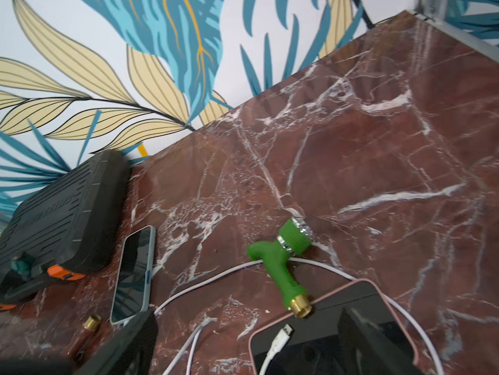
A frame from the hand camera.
which way to nudge the arm for the phone located at column 132, row 294, left or right
Format: JSON
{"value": "left"}
find the forward offset of the phone located at column 132, row 294 from the fingertips along the tool axis
Measure in mm. Format: JSON
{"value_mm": 200}
